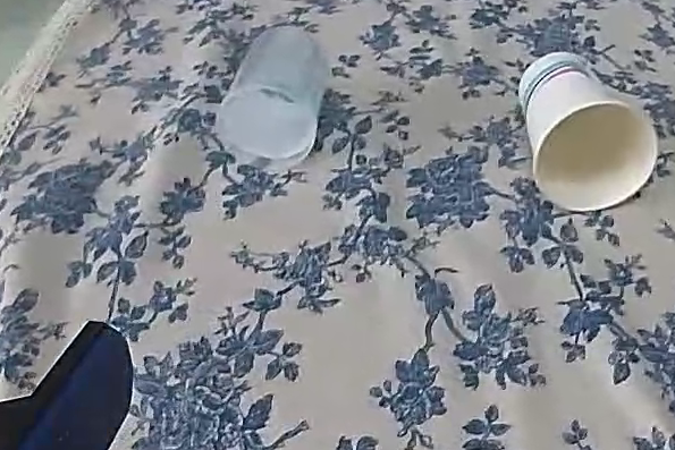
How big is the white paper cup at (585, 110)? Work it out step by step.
Real span ≈ 9.2 cm
Endpoints: (575, 55), (605, 207)
Span in the image = sqrt((605 - 575)^2 + (207 - 55)^2) = 155 px
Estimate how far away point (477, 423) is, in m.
0.28
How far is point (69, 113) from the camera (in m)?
0.46
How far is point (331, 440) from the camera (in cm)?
27.1
